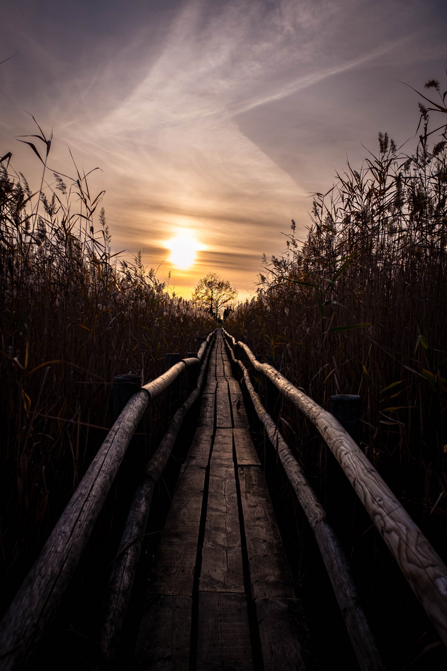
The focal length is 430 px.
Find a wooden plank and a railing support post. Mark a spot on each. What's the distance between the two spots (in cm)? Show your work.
Wooden plank: pixel (263, 538), depth ≈ 273.0 cm
Railing support post: pixel (332, 466), depth ≈ 218.3 cm
Difference in the image plane ≈ 69.5 cm
Depth difference = 273.0 − 218.3 = 54.7 cm
Total distance = √(difference in the image plane² + depth difference²) = √(69.5² + 54.7²) = 88.4 cm
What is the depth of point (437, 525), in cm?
199.5
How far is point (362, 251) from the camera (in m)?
3.21
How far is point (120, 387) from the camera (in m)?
2.45
